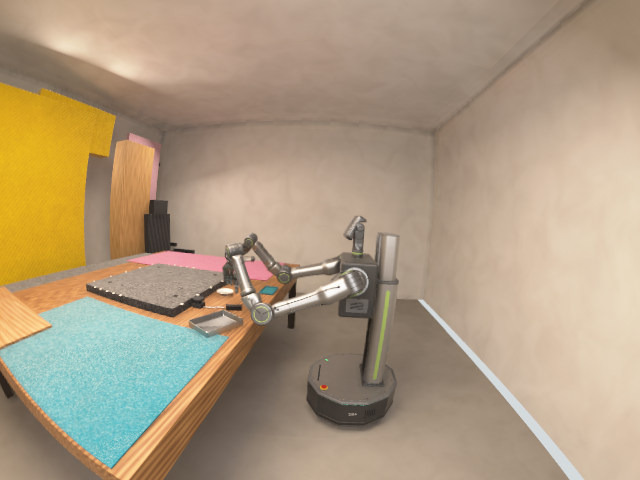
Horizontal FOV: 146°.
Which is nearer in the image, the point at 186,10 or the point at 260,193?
the point at 186,10

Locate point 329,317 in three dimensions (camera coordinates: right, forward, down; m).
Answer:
(0.120, 3.068, 0.976)

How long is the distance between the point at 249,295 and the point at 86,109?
2.674 meters

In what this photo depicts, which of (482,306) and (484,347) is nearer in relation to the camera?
(484,347)

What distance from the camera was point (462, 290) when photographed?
2577 millimetres

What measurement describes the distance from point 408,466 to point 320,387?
0.713 metres

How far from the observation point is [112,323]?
2.783 ft

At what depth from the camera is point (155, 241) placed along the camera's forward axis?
2925 mm

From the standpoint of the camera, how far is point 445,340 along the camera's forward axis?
7.916 ft

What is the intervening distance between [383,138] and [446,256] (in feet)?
6.738

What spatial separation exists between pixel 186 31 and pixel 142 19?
423mm

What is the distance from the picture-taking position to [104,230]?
112.33 inches

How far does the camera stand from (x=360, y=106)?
3.064 m

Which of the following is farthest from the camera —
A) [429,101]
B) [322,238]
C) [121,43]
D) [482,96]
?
[322,238]

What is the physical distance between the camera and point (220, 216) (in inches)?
157.69

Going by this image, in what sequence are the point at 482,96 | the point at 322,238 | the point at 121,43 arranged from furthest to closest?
1. the point at 322,238
2. the point at 482,96
3. the point at 121,43

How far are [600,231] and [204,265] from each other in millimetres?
3086

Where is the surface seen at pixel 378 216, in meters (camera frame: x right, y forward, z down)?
(0.907, 3.822, -0.364)

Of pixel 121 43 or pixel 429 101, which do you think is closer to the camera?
pixel 121 43

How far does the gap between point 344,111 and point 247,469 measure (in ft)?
12.908

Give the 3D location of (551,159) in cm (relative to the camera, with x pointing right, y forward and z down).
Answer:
(165.3, 119.0, -57.5)

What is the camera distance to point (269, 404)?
1.420m

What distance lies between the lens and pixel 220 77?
2292mm
